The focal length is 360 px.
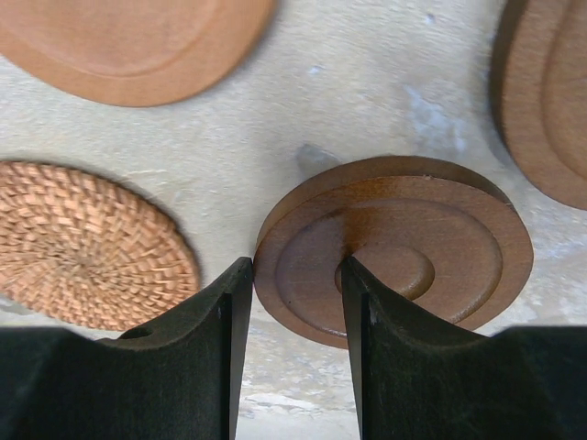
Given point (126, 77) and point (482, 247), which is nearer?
point (126, 77)

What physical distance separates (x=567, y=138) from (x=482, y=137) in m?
0.02

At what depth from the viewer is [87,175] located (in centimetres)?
12.7

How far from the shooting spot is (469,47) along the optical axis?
9.5 cm

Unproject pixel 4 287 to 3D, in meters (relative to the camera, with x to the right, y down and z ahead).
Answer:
(-0.144, 0.030, 0.173)

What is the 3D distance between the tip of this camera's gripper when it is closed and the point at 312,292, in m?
0.02

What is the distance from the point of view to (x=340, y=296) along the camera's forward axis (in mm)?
159

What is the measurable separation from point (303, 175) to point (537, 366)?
10.0 centimetres

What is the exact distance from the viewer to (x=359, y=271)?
4.80 inches

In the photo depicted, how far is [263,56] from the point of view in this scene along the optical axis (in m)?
0.10

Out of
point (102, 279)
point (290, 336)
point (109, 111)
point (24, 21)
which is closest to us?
point (24, 21)

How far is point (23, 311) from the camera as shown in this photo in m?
0.20

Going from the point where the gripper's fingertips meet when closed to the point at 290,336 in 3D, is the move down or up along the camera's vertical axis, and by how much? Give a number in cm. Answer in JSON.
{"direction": "down", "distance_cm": 4.7}

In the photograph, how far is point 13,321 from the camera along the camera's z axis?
0.21m

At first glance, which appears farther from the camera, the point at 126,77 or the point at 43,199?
the point at 43,199

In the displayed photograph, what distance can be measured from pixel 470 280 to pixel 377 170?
0.218 feet

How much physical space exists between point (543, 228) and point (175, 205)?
0.465 feet

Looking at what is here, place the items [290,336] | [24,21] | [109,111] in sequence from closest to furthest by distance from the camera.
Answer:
[24,21], [109,111], [290,336]

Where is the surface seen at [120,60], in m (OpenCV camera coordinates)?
(-0.049, -0.045, 0.097)

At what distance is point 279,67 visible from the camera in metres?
0.10

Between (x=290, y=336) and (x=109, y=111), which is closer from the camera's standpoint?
(x=109, y=111)

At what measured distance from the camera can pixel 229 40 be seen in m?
0.09

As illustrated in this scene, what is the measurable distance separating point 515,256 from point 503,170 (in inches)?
1.38

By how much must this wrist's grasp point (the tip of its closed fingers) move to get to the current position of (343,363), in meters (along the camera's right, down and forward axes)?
(0.028, 0.069, 0.069)

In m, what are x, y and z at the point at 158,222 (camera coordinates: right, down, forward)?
(-0.055, -0.001, 0.139)

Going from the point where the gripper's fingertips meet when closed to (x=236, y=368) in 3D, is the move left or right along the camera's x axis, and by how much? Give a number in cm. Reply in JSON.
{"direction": "left", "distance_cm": 1.8}

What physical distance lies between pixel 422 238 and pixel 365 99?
0.06 m
